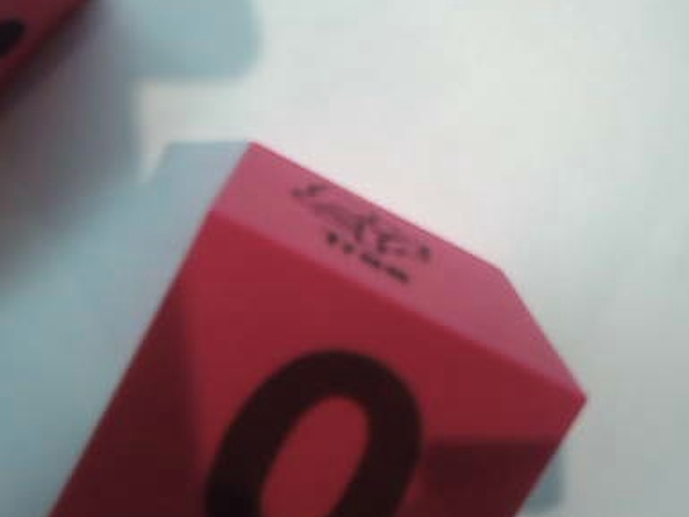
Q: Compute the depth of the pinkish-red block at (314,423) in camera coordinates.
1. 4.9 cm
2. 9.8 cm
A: 2
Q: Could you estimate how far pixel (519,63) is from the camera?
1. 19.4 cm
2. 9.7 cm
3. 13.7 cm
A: 3
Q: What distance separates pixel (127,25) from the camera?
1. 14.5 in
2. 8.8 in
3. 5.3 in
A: 3
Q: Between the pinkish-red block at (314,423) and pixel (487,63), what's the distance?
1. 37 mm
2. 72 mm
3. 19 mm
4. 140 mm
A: 2
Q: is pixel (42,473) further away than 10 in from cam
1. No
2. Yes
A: 1
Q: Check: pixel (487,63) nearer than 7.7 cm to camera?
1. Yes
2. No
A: 2
